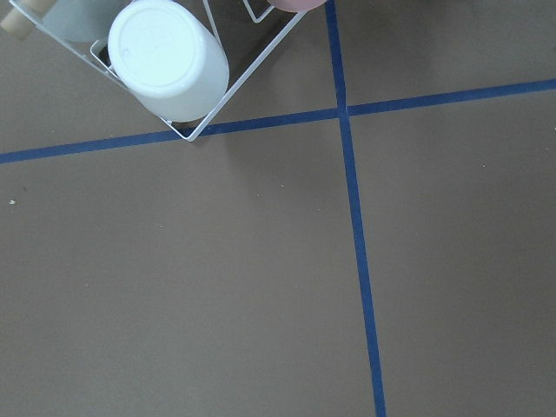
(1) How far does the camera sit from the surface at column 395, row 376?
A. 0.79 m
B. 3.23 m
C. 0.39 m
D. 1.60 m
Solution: C.
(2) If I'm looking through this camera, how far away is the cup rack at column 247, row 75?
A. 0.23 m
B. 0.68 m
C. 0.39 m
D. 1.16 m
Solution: C.
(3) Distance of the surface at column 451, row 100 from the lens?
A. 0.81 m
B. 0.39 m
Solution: B.
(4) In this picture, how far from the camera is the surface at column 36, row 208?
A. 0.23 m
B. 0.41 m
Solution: B.
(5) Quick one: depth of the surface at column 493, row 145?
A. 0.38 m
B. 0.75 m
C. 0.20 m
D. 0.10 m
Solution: A.
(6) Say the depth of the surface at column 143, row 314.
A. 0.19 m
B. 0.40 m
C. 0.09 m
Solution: B.
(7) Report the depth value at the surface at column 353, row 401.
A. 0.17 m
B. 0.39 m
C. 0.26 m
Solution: B.
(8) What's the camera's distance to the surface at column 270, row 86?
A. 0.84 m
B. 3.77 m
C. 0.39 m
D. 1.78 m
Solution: C.
